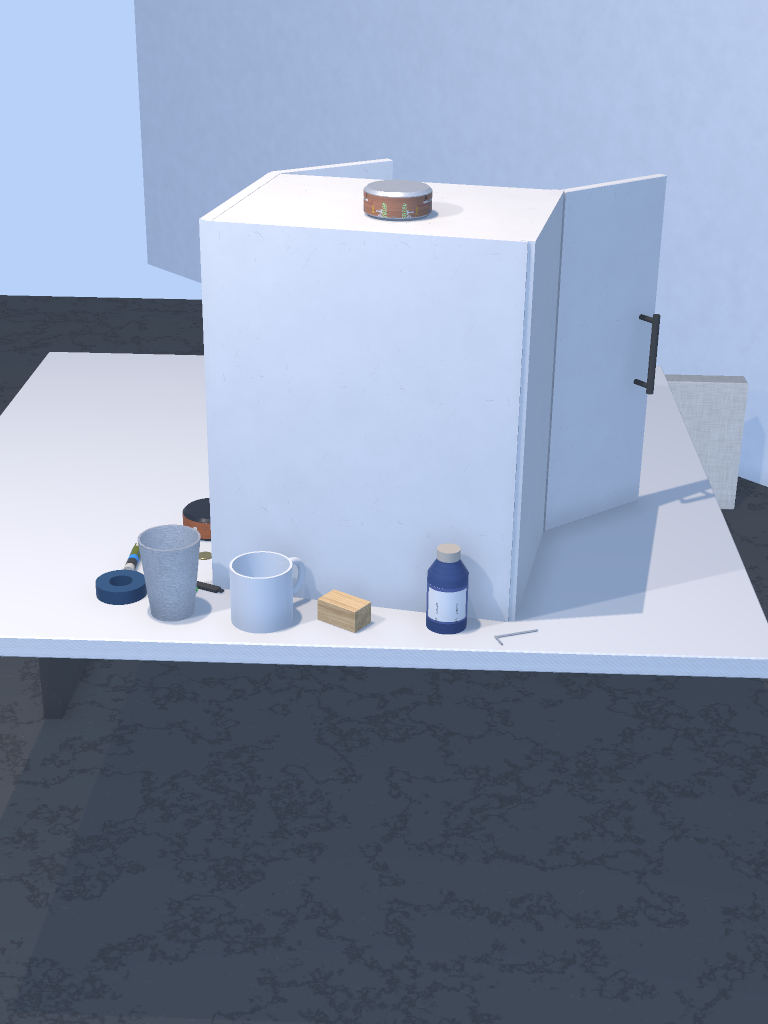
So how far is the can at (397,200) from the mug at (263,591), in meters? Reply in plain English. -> It's about 0.51 m.
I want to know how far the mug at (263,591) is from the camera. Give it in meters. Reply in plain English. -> That's 1.90 m.
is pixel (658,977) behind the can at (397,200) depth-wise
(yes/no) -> yes
